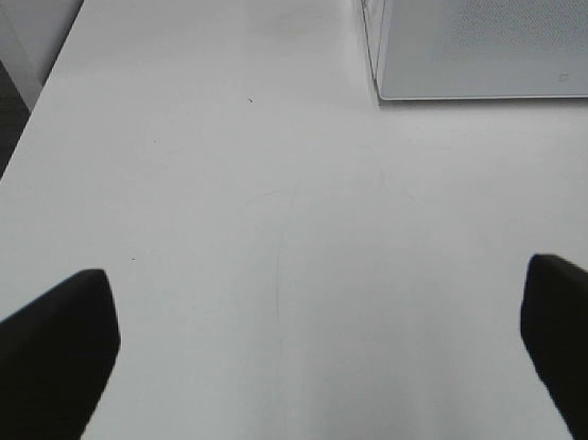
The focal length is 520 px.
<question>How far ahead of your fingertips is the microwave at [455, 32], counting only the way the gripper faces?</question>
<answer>0.387 m</answer>
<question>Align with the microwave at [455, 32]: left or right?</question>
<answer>Right</answer>
